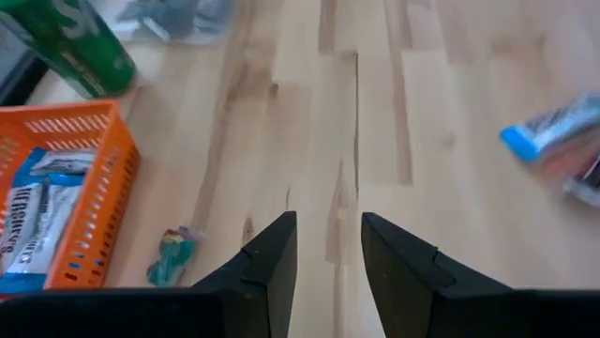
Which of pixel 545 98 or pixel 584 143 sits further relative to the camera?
pixel 545 98

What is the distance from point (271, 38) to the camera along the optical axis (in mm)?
341

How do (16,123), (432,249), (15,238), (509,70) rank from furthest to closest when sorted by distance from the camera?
(509,70), (16,123), (15,238), (432,249)

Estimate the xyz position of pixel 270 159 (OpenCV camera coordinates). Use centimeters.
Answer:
(-2.8, -1.1, 26.4)

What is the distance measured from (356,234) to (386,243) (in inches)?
5.84

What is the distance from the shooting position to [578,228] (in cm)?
21.0

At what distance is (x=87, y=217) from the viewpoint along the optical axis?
0.206m

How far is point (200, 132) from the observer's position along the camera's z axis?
11.27 inches

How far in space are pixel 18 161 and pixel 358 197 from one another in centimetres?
29.0

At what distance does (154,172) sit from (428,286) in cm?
26.3

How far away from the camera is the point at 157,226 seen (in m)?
0.245

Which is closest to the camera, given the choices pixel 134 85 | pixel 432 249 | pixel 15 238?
pixel 432 249

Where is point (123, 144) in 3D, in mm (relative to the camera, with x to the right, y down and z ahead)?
(-148, -23, 249)

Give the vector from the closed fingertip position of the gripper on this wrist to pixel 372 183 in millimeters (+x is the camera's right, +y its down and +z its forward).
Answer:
(46, -10, 134)

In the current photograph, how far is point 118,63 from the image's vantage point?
300 mm

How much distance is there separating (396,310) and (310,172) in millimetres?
182

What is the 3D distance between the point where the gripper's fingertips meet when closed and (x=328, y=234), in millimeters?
121

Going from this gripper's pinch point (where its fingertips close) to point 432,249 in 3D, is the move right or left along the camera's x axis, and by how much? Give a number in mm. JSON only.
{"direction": "right", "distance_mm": 22}

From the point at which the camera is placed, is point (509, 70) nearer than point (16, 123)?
No

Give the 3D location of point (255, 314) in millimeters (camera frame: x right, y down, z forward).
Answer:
(-7, 22, 47)

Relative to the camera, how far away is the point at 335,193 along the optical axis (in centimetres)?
24.3

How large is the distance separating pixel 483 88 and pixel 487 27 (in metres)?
0.088

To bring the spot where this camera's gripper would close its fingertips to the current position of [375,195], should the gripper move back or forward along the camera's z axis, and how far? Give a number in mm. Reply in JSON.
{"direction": "forward", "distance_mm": 129}

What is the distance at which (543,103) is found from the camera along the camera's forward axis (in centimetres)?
26.3

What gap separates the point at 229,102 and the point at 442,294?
0.279m

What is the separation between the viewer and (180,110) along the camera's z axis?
30.3cm
